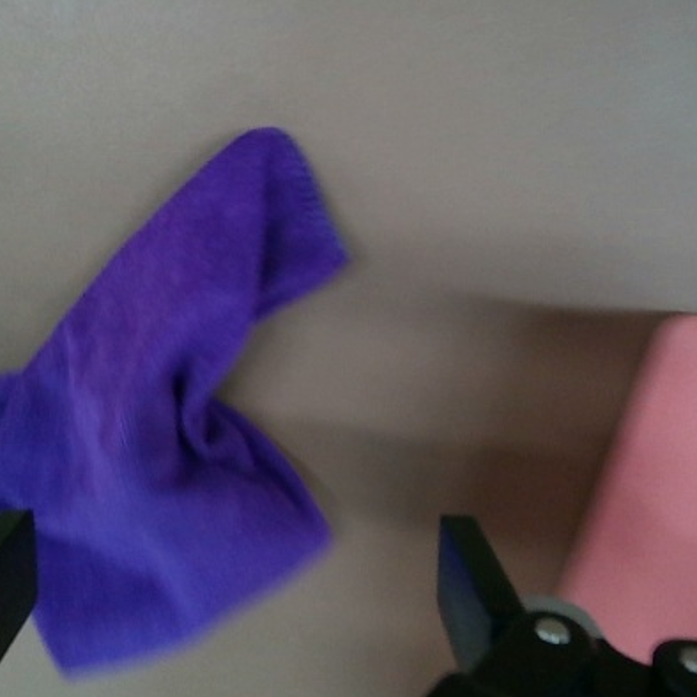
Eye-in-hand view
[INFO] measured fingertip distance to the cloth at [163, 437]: 7.8 cm.
